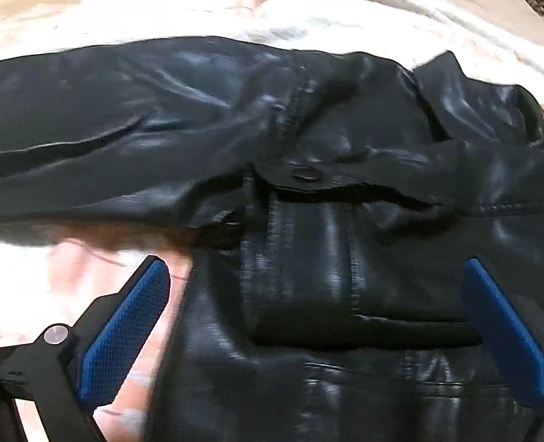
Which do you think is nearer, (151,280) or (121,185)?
(151,280)

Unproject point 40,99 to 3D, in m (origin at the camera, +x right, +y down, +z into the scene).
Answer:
(-0.160, -0.073, 0.196)

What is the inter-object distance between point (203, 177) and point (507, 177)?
0.22m

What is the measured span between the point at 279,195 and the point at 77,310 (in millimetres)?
117

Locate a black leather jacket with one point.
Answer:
[371,211]

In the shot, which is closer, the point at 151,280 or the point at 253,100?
the point at 151,280

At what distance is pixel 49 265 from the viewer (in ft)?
0.53

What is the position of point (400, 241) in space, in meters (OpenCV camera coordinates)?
(0.069, 0.012, 0.187)

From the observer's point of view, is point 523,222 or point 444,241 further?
point 523,222

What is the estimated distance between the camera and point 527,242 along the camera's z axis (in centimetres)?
22.2

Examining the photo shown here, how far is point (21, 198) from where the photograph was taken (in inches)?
6.37

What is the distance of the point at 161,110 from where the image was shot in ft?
0.69

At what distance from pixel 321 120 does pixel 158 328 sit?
0.561 feet

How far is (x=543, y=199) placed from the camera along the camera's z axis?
0.747ft

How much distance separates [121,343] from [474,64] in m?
0.51

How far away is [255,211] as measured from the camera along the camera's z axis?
17.6 centimetres

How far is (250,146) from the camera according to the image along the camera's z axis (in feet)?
0.67

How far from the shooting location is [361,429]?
143 mm
